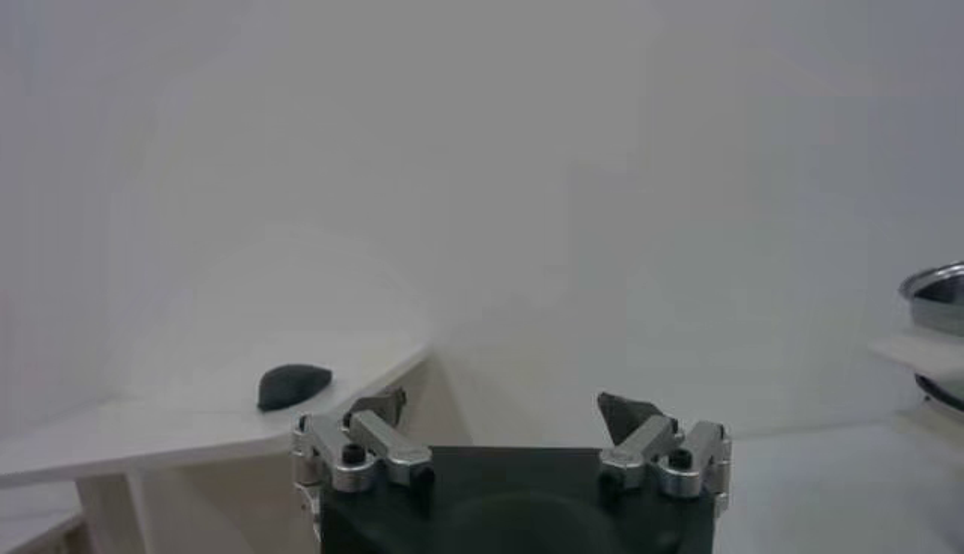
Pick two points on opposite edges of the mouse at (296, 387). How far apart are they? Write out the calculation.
Real size ≈ 7.1 cm
Edges: (259, 387), (324, 387)
Size in pixels = 324 - 259 = 65 px
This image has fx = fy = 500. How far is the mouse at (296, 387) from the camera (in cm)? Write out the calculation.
Distance = focal length × real size / size in pixels = 500 × 7.1 / 65 = 54.6 cm
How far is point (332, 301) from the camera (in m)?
0.782
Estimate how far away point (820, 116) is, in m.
0.597
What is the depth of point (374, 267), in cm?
75.6
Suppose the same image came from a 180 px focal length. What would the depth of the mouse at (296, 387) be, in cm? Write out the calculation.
Distance = focal length × real size / size in pixels = 180 × 7.1 / 65 = 19.7 cm
